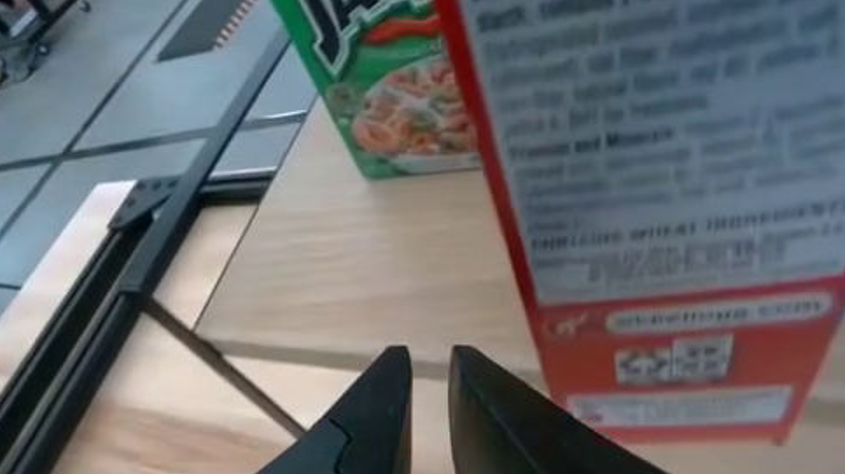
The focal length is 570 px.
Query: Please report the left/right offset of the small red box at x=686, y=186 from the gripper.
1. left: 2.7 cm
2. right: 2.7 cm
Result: 2. right: 2.7 cm
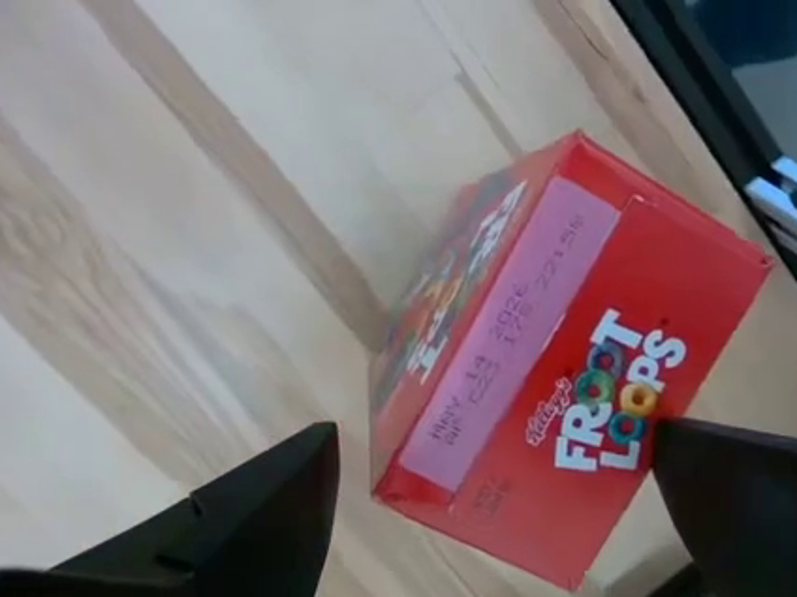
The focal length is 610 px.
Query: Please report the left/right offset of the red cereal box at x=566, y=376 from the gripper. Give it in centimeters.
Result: right: 1.1 cm
